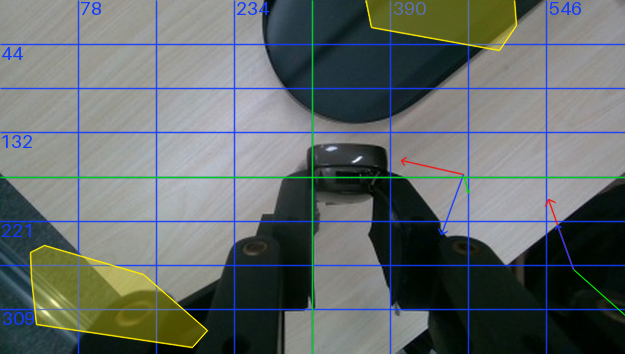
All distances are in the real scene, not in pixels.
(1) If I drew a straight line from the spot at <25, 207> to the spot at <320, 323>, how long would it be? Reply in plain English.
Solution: Straight-line distance, the spot at <25, 207> to the spot at <320, 323>: 107.7 cm.
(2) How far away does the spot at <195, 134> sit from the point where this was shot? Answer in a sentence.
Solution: The spot at <195, 134> has a depth from the camera of 28.2 cm.
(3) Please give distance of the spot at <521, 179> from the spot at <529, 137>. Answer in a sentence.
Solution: Measured in 3D, the distance from the spot at <521, 179> to the spot at <529, 137> is 3.9 cm.
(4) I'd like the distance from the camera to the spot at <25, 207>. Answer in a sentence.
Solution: The estimated depth of the spot at <25, 207> from the camera is 94.8 cm.
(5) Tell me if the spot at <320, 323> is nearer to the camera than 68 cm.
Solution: Yes
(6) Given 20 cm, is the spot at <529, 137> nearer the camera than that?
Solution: No
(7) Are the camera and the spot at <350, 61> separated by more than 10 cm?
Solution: Yes
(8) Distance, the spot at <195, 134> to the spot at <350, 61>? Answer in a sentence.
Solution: The estimated distance from the spot at <350, 61> to the spot at <195, 134> is 15.0 cm.
